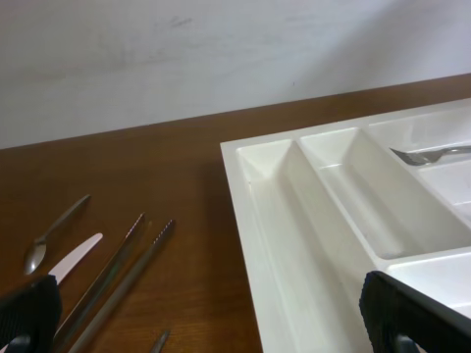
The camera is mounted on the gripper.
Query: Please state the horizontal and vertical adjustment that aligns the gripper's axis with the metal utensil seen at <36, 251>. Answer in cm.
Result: left by 20 cm; down by 16 cm
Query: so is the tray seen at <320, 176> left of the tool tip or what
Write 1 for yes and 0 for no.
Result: 0
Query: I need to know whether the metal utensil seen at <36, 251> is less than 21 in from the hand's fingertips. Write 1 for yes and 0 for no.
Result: 1
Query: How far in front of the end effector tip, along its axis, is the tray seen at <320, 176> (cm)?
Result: 23 cm
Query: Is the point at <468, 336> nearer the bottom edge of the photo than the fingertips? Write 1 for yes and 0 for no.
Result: 1
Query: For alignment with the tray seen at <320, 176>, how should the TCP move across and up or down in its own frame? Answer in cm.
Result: right by 11 cm; down by 8 cm
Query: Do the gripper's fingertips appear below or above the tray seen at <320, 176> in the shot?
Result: below
